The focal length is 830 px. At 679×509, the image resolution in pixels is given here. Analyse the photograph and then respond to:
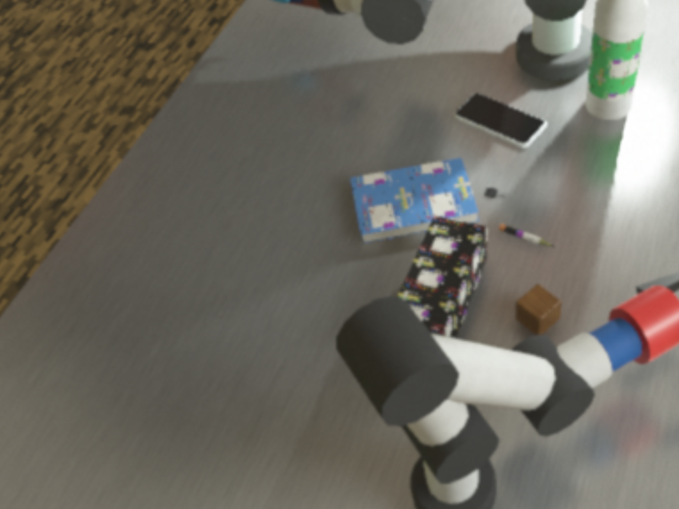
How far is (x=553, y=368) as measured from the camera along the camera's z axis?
848 mm

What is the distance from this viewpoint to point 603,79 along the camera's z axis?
125.2 cm

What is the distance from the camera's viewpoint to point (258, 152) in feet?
4.520

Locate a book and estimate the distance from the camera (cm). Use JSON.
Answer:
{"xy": [411, 199], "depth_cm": 123.4}

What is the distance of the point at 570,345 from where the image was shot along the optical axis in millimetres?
878

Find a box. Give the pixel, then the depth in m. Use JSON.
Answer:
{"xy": [445, 274], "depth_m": 1.073}

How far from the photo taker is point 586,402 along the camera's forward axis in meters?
0.864

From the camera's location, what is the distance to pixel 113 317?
1.205 metres

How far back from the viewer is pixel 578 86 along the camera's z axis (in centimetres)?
136.6
